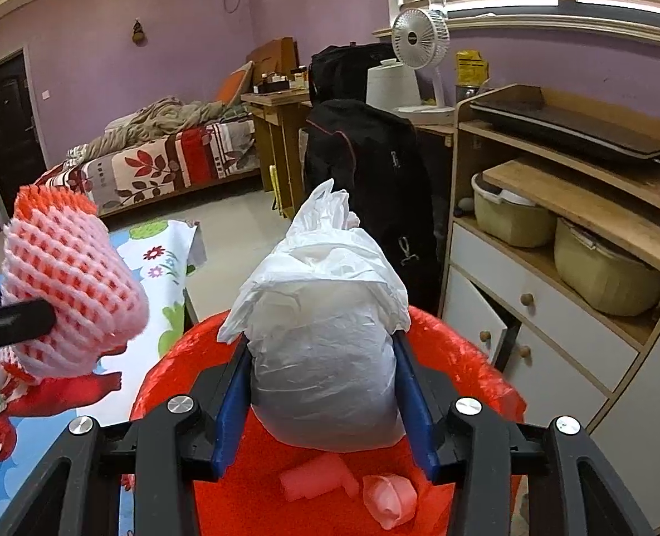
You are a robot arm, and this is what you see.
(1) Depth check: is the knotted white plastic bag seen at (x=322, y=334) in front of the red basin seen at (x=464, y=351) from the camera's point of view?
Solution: Yes.
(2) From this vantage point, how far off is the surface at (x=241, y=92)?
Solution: Around 2.79 meters.
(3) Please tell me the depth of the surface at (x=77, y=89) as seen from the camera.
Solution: Around 2.56 meters.
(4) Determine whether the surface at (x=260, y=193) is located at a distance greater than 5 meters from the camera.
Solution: No.
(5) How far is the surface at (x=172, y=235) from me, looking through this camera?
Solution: Around 0.56 meters.
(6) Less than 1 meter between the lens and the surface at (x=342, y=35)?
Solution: No.
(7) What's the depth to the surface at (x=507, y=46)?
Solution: Around 0.68 meters.
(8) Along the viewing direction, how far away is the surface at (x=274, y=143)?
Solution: Around 1.74 meters.
